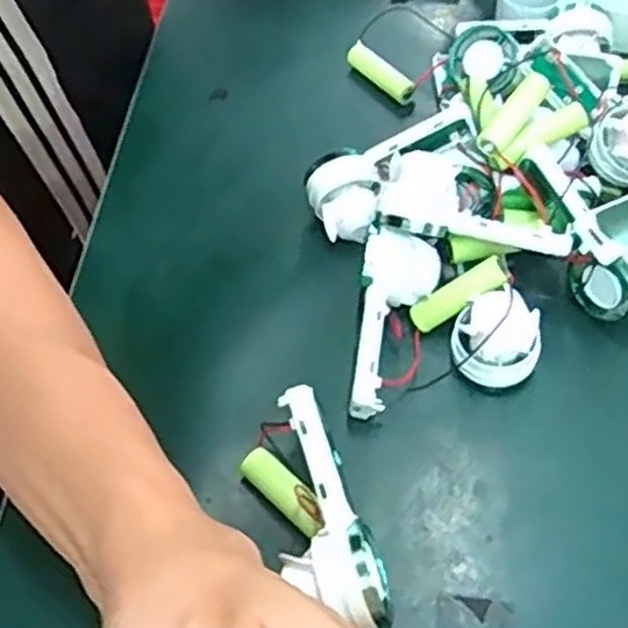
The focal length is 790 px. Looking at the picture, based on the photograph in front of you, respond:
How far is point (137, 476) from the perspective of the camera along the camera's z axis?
28.6cm

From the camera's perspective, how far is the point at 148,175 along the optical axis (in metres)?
0.463

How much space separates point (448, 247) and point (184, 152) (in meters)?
0.183

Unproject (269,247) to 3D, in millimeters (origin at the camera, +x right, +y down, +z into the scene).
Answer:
(-23, -36, 430)

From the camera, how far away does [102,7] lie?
0.481 m

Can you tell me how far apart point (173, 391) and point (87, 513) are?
113 millimetres

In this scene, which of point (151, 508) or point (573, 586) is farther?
point (573, 586)

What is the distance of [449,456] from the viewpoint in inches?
14.01

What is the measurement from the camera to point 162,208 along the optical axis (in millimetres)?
445

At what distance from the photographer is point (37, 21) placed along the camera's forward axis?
0.470 meters

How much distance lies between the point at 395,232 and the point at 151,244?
0.439 ft

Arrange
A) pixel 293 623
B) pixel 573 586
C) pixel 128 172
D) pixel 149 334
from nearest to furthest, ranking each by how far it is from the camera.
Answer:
1. pixel 293 623
2. pixel 573 586
3. pixel 149 334
4. pixel 128 172

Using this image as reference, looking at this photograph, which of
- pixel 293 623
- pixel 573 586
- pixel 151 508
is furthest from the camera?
pixel 573 586

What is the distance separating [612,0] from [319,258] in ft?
0.908

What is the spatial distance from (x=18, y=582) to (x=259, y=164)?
261mm

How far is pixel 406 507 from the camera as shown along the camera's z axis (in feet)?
1.116

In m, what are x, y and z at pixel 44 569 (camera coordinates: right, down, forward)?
(-0.107, 0.102, 0.340)

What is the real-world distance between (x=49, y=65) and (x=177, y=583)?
355mm

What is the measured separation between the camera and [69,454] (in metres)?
0.294

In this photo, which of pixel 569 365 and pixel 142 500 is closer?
pixel 142 500

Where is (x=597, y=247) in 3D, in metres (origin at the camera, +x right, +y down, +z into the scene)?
(0.127, -0.030, 0.344)

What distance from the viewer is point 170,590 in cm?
24.8
